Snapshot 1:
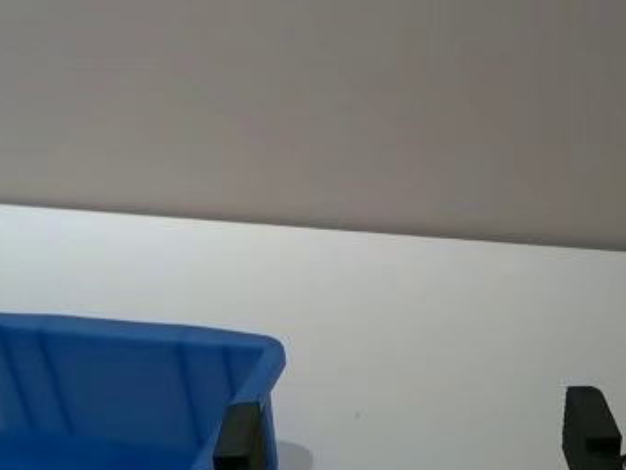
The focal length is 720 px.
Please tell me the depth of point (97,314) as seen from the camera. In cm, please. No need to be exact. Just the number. 50
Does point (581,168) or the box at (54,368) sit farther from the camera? point (581,168)
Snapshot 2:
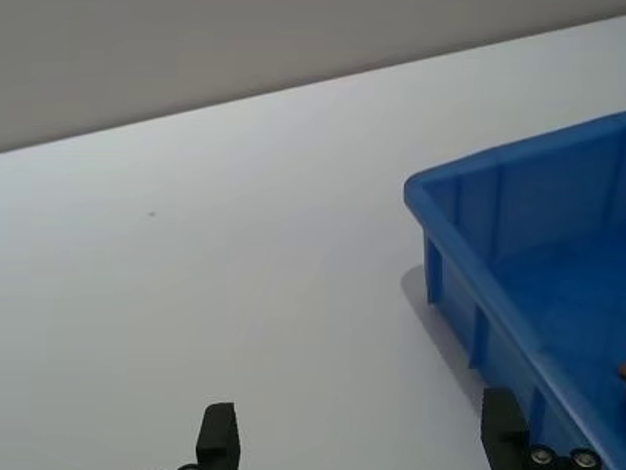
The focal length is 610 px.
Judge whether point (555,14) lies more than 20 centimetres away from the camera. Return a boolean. True
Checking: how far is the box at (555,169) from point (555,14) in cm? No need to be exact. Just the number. 32
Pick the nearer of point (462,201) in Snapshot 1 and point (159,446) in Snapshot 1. point (159,446) in Snapshot 1
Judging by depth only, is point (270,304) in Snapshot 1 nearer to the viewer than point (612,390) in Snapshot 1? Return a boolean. False
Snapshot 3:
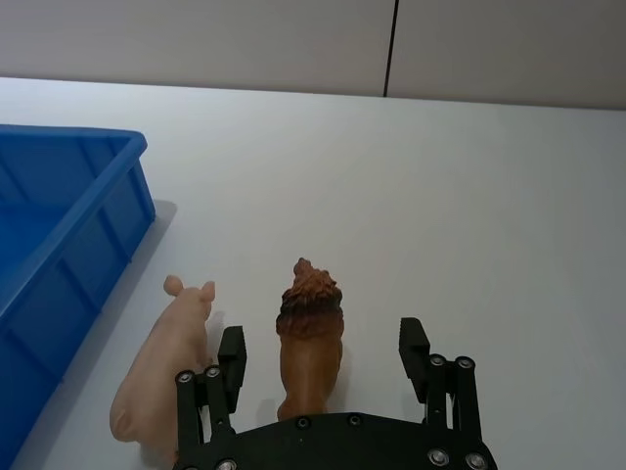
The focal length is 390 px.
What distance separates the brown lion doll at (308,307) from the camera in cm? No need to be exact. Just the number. 16
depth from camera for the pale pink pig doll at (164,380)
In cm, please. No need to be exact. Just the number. 17
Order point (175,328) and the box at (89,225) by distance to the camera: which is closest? point (175,328)
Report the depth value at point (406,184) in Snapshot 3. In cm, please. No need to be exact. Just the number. 37
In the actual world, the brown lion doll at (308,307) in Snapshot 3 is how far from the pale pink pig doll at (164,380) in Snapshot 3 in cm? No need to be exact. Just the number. 7
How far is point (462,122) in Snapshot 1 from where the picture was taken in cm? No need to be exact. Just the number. 51
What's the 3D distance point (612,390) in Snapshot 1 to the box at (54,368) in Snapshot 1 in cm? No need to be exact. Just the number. 29
